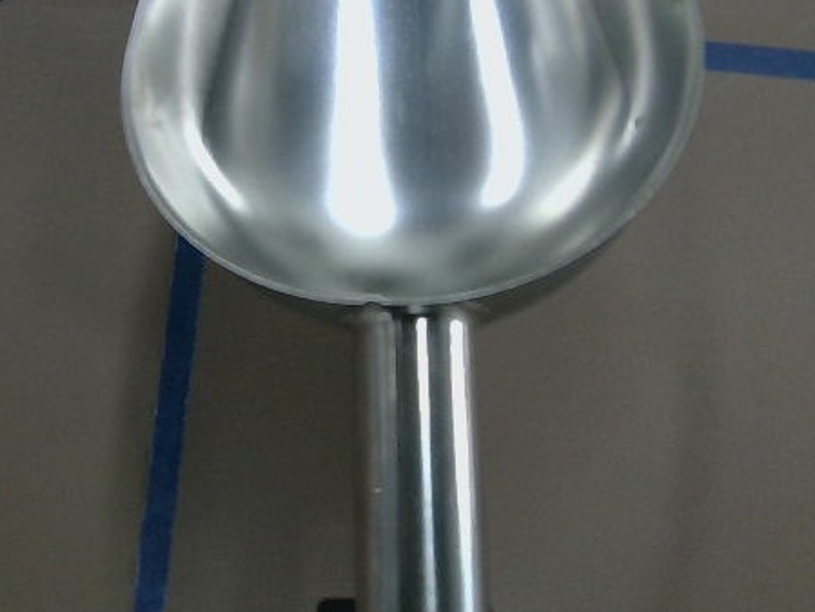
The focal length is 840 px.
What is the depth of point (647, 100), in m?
0.147
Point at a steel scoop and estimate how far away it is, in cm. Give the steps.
Position in the image: (414, 71)
Endpoints: (123, 75), (599, 243)
Size in pixels = √((599 - 123)² + (243 - 75)²) = 505 px
Physical size ≈ 8.8 cm
Distance = focal length × physical size / size in pixels = 840 × 8.8 / 505 = 14.6 cm
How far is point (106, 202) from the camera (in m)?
0.272
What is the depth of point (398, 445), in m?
0.125
